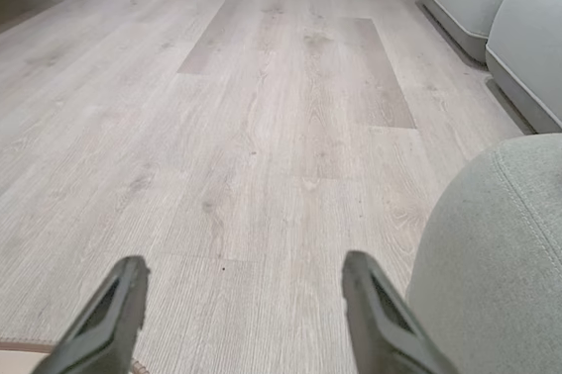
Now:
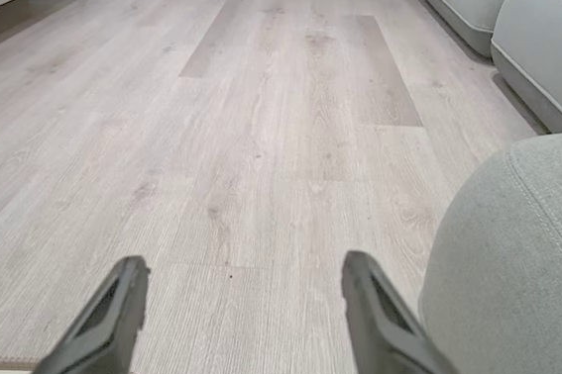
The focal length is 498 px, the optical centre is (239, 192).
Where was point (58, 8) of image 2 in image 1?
[58, 1]
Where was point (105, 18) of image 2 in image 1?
[105, 12]
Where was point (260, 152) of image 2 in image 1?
[255, 149]
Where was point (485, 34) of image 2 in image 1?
[480, 39]
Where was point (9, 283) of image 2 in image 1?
[4, 270]
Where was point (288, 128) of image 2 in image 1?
[284, 126]
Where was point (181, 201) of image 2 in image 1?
[176, 194]
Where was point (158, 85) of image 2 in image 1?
[155, 80]
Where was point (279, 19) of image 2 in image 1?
[277, 19]
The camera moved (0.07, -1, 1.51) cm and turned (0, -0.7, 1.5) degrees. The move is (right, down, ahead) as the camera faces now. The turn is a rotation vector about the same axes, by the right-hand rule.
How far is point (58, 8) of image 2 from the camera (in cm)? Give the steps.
Match in image 1: (58, 1)
Lens distortion: small
Corrected for the turn = (58, 1) rotated by (0, 0.7, -1.5) degrees = (60, 7)
Parallax in x = 60 - 58 = 2 px, too small to triangulate
Estimated depth ≈ 258.4 cm
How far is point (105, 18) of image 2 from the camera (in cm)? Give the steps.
Match in image 1: (105, 12)
Lens distortion: small
Corrected for the turn = (105, 12) rotated by (0, 0.7, -1.5) degrees = (107, 16)
Parallax in x = 107 - 105 = 2 px, too small to triangulate
Estimated depth ≈ 239.0 cm
